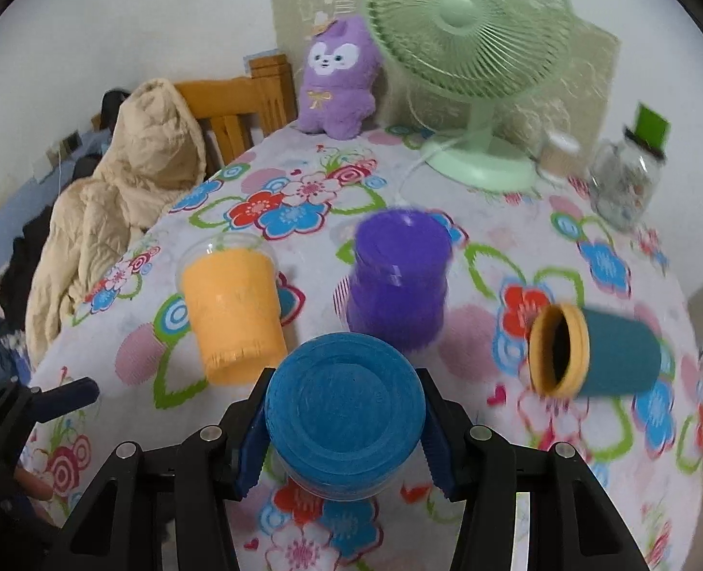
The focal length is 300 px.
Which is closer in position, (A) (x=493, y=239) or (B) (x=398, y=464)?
(B) (x=398, y=464)

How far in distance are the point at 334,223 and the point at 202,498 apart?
0.270 meters

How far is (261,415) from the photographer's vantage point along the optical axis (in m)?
0.086

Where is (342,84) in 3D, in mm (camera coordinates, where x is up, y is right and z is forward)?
(308, -12, 378)

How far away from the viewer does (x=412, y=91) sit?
16.92 inches

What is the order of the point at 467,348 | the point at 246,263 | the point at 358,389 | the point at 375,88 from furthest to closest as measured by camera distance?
the point at 375,88 → the point at 467,348 → the point at 246,263 → the point at 358,389

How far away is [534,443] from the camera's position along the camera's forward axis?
0.147 m

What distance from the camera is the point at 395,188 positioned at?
33.5 cm

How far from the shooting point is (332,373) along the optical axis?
0.300 feet

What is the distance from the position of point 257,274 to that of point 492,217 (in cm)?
25.4

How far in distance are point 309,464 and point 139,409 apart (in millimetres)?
182

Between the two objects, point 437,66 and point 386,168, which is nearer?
point 437,66

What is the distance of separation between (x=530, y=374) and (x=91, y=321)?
0.411m

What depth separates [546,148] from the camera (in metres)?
0.341

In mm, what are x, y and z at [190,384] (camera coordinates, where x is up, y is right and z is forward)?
(-71, -118, 187)

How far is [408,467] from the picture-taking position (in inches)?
5.85

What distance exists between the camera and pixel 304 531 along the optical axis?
0.124m

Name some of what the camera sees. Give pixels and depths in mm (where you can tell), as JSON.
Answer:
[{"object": "purple cup", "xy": [398, 279], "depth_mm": 146}, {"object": "flower-print tablecloth", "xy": [444, 540], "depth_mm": 116}, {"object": "clear plastic shell", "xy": [231, 308]}, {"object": "blue cup", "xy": [345, 405], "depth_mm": 87}]
